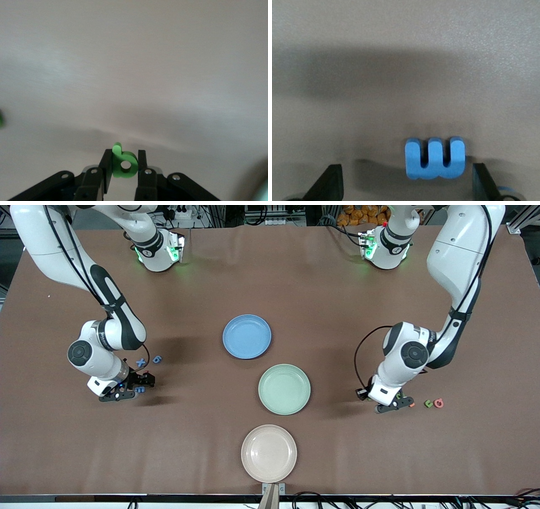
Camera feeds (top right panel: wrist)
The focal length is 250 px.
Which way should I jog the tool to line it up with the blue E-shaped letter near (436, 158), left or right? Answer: Right
